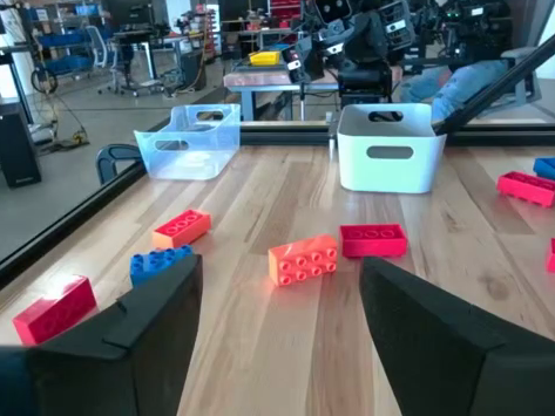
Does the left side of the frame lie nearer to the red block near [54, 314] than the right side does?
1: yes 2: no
1
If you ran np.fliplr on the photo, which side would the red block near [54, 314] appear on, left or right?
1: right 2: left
1
